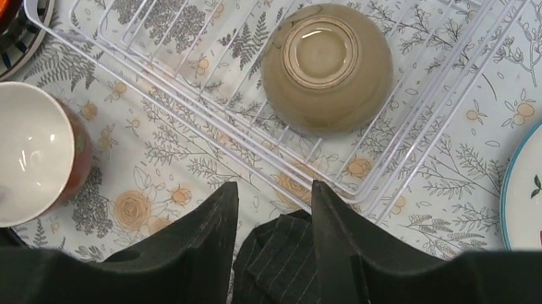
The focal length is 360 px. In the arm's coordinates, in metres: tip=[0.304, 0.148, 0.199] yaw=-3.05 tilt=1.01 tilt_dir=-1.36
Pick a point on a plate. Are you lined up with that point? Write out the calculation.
Plate: at (536, 196)
Where the gripper would land if lowered straight down: (315, 190)
Offset right in the picture ≈ 0.178 m
Offset up in the picture ≈ -0.005 m
Picture right, in the arm's axes = (cos(yaw), sin(yaw)) = (cos(-3.05), sin(-3.05)) = (-0.996, -0.091)
Picture up, in the arm's axes = (-sin(yaw), cos(yaw)) = (0.091, -0.996)
Move = offset right × picture right + offset up × picture up = 0.178 × (-0.996, -0.091) + (-0.005) × (0.091, -0.996) = (-0.178, -0.011) m
Goal = tip + move = (0.304, 0.148) + (-0.178, -0.011) = (0.126, 0.137) m
Distance to move = √((-0.178)² + (-0.011)²) = 0.178 m
Lined up (within 0.02 m)? 0.178 ≥ 0.02, so no
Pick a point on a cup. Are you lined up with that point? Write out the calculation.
Cup: at (35, 141)
Where the gripper would land if lowered straight down: (315, 190)
Offset right in the picture ≈ -0.265 m
Offset up in the picture ≈ 0.046 m
Picture right, in the arm's axes = (cos(yaw), sin(yaw)) = (cos(-3.05), sin(-3.05)) = (-0.996, -0.091)
Picture up, in the arm's axes = (-sin(yaw), cos(yaw)) = (0.091, -0.996)
Move = offset right × picture right + offset up × picture up = -0.265 × (-0.996, -0.091) + 0.046 × (0.091, -0.996) = (0.268, -0.022) m
Goal = tip + move = (0.304, 0.148) + (0.268, -0.022) = (0.572, 0.126) m
Distance to move = √(0.268² + (-0.022)²) = 0.269 m
Lined up (within 0.02 m)? 0.269 ≥ 0.02, so no
